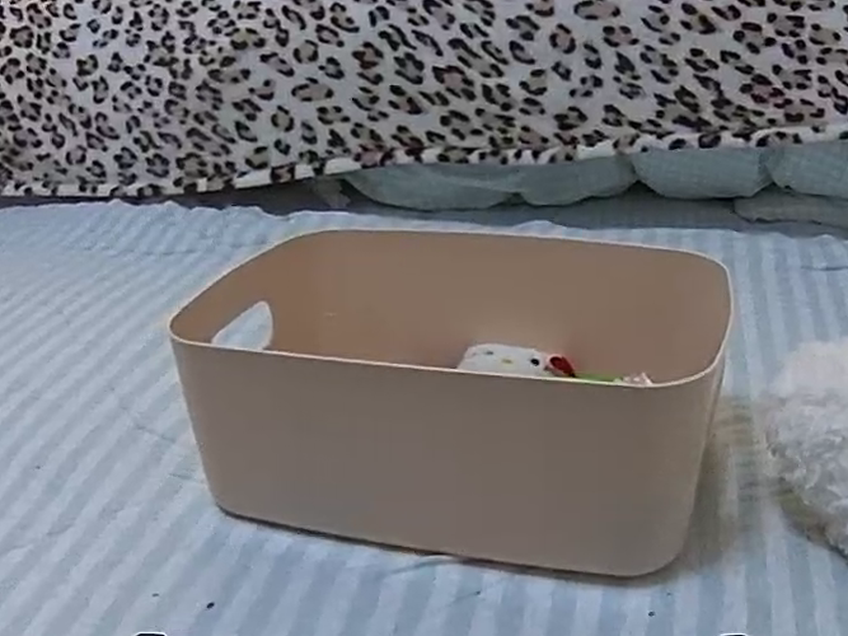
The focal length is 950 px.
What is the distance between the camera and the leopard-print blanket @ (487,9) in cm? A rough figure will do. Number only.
86

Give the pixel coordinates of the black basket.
No black basket in view.

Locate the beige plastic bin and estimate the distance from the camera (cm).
(449,442), 45cm

